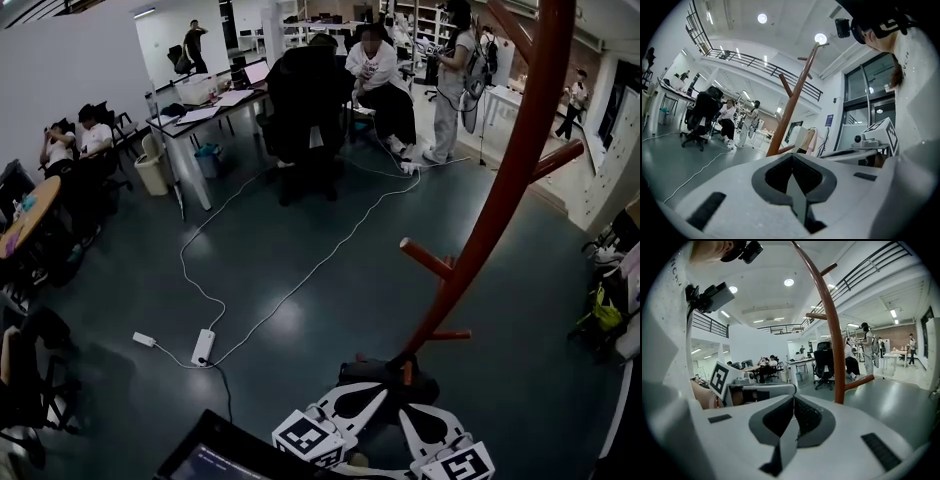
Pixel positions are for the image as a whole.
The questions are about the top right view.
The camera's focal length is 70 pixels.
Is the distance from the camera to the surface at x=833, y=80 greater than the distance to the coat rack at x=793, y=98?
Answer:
yes
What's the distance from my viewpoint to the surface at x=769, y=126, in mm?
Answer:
4857 millimetres
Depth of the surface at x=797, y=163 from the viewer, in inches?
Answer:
3.3 inches
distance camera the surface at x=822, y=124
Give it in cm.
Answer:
233.9 centimetres
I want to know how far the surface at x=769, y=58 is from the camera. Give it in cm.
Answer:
281.3 centimetres
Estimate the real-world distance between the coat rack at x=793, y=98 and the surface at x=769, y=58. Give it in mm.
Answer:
4098 millimetres
